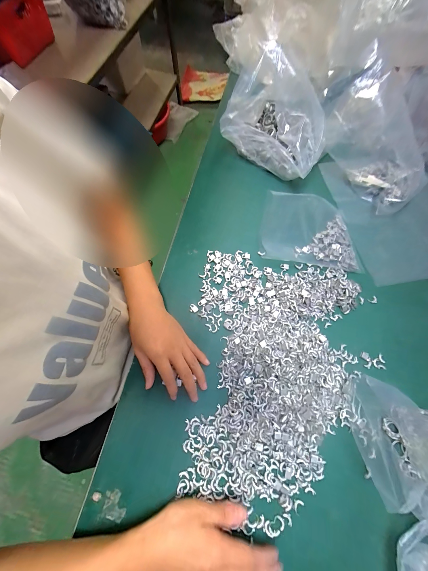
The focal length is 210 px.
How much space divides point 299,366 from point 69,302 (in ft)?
1.016

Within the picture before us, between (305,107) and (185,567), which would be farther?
(305,107)

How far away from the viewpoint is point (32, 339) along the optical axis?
17.3 cm

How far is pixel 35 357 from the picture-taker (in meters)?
0.174

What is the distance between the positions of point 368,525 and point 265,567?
0.465ft

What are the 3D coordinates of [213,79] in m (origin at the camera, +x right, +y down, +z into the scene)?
(-0.004, -1.687, 1.700)

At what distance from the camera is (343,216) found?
42.4 cm

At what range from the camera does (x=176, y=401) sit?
0.986ft

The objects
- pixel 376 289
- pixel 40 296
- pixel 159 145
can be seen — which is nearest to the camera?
pixel 40 296

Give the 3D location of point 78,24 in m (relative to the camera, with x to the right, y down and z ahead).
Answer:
(-0.662, -1.275, 1.012)

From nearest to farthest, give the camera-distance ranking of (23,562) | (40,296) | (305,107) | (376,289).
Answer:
(40,296) → (23,562) → (376,289) → (305,107)

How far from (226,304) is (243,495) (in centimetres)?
25.2

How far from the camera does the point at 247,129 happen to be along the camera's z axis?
0.434 m

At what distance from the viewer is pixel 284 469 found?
27.6 cm

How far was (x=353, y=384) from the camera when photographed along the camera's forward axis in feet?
1.041

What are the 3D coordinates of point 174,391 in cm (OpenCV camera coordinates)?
(-5.5, 14.7, 28.9)

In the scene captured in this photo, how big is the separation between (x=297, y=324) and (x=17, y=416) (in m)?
0.346

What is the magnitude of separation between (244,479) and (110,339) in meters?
0.252

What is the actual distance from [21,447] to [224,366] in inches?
47.56

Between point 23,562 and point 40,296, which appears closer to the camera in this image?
point 40,296

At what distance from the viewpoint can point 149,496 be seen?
0.262 m

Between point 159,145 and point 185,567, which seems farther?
point 159,145

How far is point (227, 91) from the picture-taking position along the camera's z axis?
65.2cm
